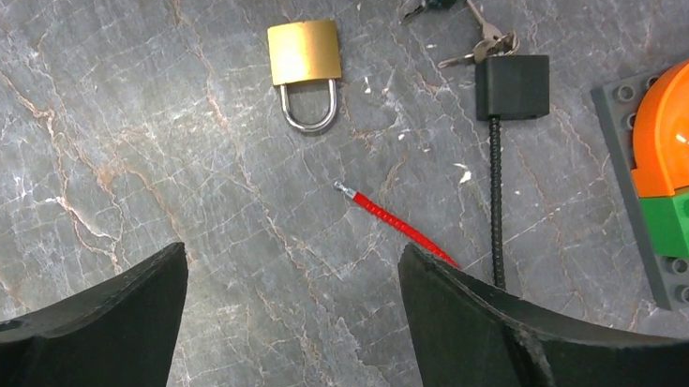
What's the remaining forward stroke to the plug at (511, 81)?
A. 98 mm
B. 225 mm
C. 148 mm
D. 342 mm
=> A
Measured only along the gripper's pointing direction, how far away from the fingertips is the brass padlock at (304, 41)?
A. 80 mm
B. 117 mm
C. 171 mm
D. 250 mm
=> B
Which way must you shift to be aligned with the thin key at (491, 34): left or right?
A. right
B. left
=> A
What distance separates the thin key at (491, 34) from the camera?
A. 221 mm
B. 486 mm
C. 327 mm
=> A
